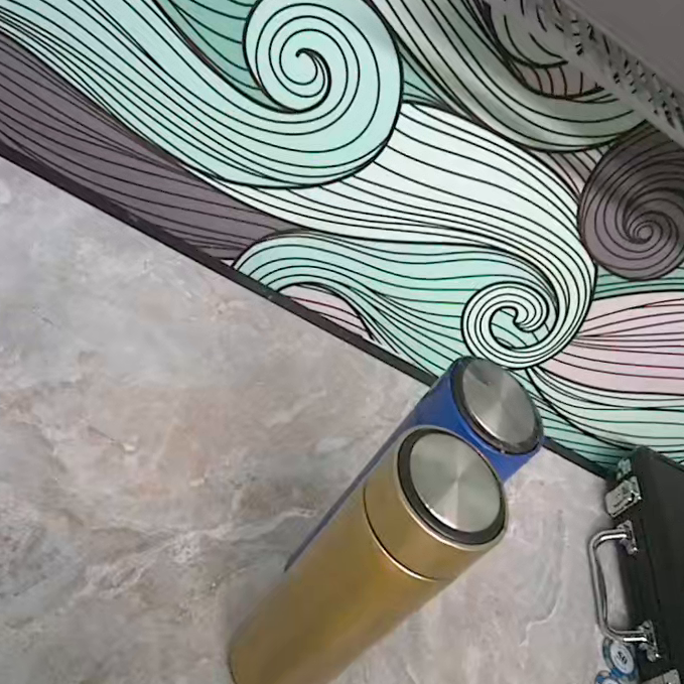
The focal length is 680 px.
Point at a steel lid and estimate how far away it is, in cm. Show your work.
Pixel: (498, 408)
Edges: (463, 361), (530, 450)
Apparent span = sqrt((530 - 463)^2 + (450 - 361)^2) = 111 px
Real span ≈ 5.7 cm
Depth = focal length * real span / apparent span = 680 * 5.7 / 111 = 34.9 cm
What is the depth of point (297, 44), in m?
0.554
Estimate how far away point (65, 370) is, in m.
0.510
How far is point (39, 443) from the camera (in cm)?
46.8
